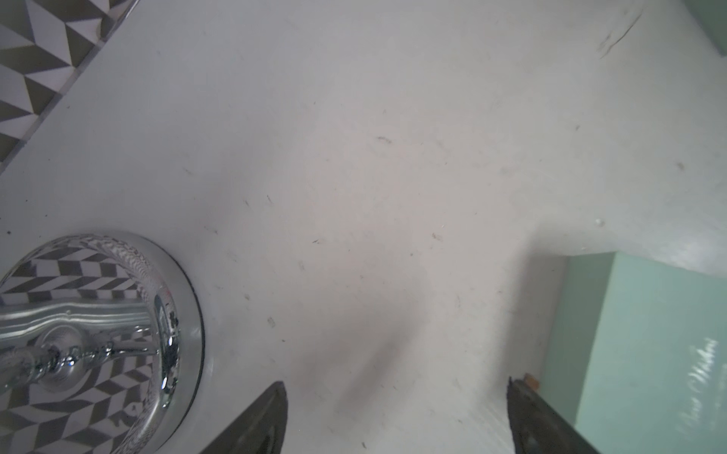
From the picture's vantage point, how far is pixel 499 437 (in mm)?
141

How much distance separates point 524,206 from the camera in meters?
0.149

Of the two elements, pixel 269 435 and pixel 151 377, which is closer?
pixel 269 435

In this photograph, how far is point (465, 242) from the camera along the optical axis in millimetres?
152

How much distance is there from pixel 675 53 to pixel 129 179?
36.5 centimetres

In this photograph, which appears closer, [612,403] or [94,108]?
[612,403]

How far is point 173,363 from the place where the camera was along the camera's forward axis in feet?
0.492

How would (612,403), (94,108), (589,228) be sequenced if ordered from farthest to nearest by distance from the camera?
(94,108) → (589,228) → (612,403)

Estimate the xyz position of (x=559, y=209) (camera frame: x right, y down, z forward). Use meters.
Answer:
(0.107, -0.013, 0.147)

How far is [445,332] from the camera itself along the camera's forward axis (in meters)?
0.149

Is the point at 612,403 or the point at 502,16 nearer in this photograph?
the point at 612,403

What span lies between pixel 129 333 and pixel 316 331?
0.111 metres

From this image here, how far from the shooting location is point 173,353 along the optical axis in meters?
0.151

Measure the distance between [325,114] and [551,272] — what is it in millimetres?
167

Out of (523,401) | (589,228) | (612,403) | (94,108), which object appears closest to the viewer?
(523,401)

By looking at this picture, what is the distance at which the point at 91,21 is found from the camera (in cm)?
20.7

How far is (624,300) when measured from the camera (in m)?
0.115

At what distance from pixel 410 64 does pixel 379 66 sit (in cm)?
2.0

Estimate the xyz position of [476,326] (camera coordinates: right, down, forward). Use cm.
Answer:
(5.9, 5.0, 14.7)

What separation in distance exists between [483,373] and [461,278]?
0.051m

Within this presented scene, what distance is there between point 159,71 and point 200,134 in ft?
0.216

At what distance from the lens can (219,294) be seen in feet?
0.563

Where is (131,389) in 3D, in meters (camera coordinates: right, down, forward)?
(-0.143, 0.085, 0.149)
